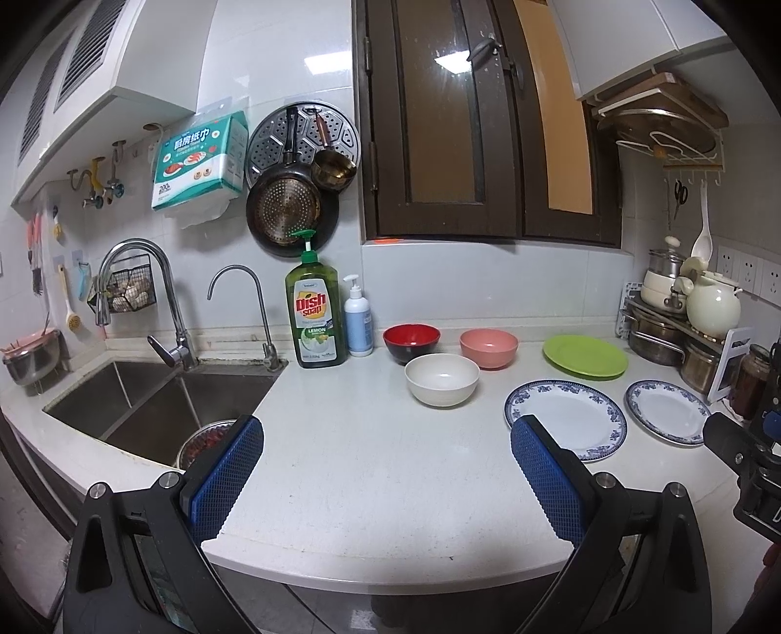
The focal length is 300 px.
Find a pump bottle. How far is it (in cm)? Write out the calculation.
Location: (357, 321)
Edges: (354, 275), (362, 356)
Size in the image = √((362 − 354)² + (356 − 275)²) = 81 px
Physical size ≈ 18.4 cm
Depth = focal length × physical size / size in the image = 300 × 18.4 / 81 = 68.1 cm
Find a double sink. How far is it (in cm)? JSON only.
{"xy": [146, 395], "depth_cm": 54.8}
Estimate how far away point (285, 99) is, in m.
0.530
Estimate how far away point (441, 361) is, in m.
0.552
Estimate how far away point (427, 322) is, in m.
0.721
